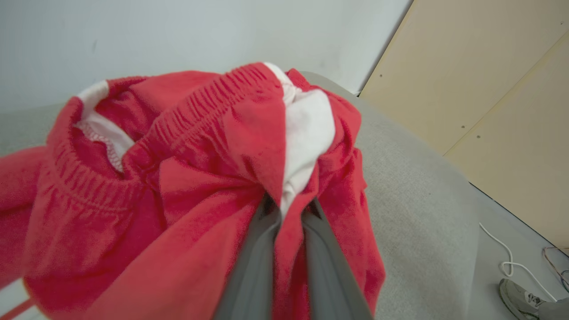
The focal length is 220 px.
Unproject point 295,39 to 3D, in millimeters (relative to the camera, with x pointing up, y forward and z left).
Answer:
(336, 649, -33)

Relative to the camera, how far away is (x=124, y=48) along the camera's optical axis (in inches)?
14.25

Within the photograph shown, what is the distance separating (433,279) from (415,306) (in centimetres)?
4.4

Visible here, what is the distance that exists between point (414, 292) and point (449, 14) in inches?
42.30

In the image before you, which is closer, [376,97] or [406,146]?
[406,146]

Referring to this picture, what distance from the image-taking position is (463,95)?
0.89 m

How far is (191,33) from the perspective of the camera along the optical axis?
427mm

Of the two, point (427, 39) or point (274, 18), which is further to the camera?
point (427, 39)

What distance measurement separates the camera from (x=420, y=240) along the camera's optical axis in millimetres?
243

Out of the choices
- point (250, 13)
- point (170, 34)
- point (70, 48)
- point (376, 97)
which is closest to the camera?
point (70, 48)

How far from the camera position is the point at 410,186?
0.31m

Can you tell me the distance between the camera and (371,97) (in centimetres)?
128.2

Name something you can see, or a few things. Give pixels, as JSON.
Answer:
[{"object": "waistband", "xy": [209, 95]}]

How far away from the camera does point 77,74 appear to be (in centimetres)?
33.6

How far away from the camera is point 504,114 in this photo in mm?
817

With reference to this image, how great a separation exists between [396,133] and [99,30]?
54.9cm

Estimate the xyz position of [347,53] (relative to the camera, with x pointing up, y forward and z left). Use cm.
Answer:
(42.1, 91.9, -26.4)

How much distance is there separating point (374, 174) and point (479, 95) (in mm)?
893
